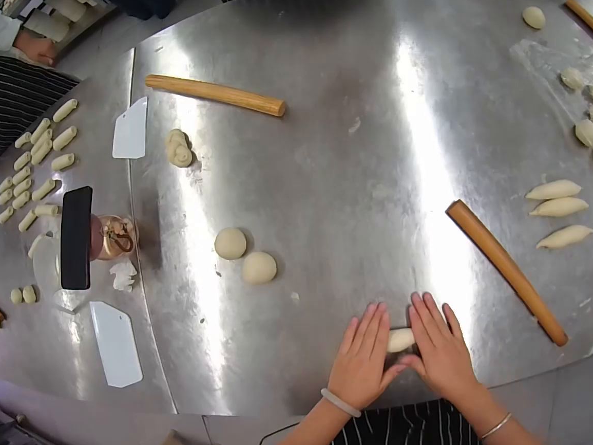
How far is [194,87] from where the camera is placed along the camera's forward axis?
487mm

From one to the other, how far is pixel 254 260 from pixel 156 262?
0.20 m

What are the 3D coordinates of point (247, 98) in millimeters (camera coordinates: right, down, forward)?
(-78, -196, 462)

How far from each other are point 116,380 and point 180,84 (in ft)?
1.95

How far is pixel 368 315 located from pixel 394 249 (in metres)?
0.10

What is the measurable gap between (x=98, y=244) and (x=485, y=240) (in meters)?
0.59

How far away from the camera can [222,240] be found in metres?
0.46

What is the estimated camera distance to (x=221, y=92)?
1.557ft

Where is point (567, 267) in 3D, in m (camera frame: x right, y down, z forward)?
(0.435, 0.057, 0.363)

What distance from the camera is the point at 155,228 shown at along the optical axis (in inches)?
20.32

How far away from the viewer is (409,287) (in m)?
0.42

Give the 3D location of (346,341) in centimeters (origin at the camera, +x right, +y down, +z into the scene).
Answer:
(7.0, 17.0, 42.4)

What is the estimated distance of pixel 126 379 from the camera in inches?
20.24

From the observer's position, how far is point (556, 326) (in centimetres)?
34.6

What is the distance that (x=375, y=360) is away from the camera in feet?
1.27

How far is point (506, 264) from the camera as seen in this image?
0.37 meters
